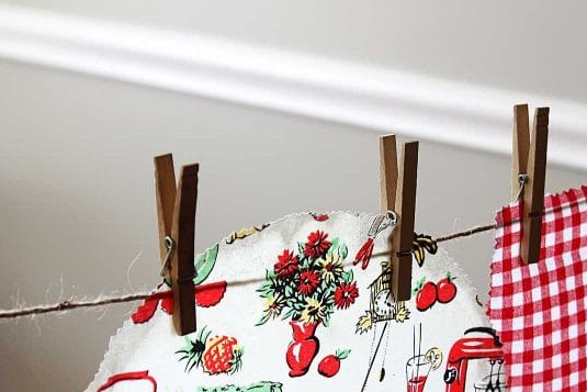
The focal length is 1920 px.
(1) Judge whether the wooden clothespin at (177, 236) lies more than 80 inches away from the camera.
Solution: no
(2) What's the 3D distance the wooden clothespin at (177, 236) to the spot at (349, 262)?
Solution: about 4.1 inches
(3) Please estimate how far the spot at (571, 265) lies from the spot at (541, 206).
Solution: about 1.8 inches
